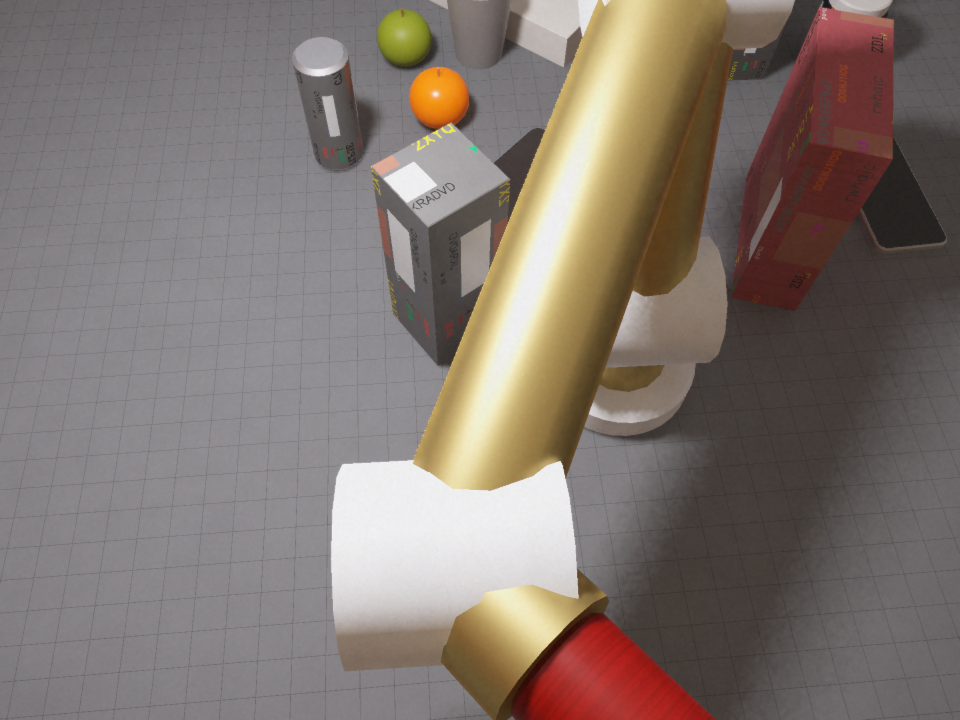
[INFO] the box seen at (817, 157) depth (from camera): 61.9 cm
[INFO] the can seen at (329, 102) camera depth: 78.2 cm
[INFO] pixel (241, 539) distance from lens: 66.7 cm
[INFO] the box seen at (817, 157) to pixel (42, 120) straight line: 80.6 cm
[INFO] pixel (235, 710) → the can seen at (329, 102) length: 54.3 cm
[INFO] viewer distance to pixel (42, 120): 89.9 cm
[INFO] nearest to cam (pixel (235, 710)|pixel (445, 321)): Pixel (235, 710)
[INFO] farther item, pixel (126, 415) vs pixel (742, 109): Pixel (742, 109)
